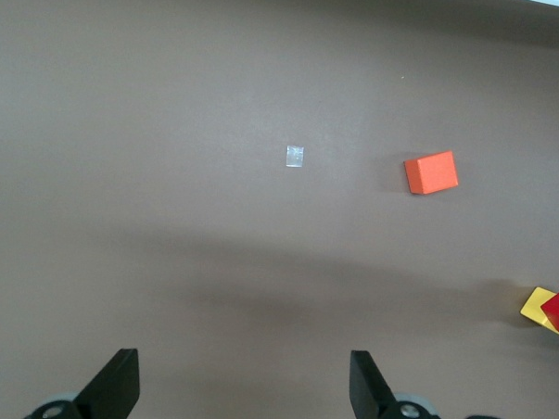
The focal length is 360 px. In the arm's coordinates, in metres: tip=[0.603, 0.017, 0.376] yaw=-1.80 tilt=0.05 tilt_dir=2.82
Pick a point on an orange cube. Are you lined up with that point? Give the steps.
Orange cube: pixel (430, 172)
Spot straight below the gripper: (262, 229)
Gap right in the image ~ 0.234 m
Gap up in the image ~ 0.080 m
Image right, in the arm's axes = (cos(yaw), sin(yaw)) = (cos(-1.80), sin(-1.80)) = (-0.227, -0.974)
Image up, in the arm's axes = (-sin(yaw), cos(yaw)) = (0.974, -0.227)
Move = gap right * image right + gap up * image up = 0.234 * (-0.227, -0.974) + 0.080 * (0.974, -0.227) = (0.025, -0.246) m
Target = tip + move = (0.603, 0.017) + (0.025, -0.246) = (0.628, -0.229) m
Length of the move = sqrt(0.025**2 + (-0.246)**2) = 0.247 m
Lined up (within 0.02 m)? 0.247 >= 0.02, so no
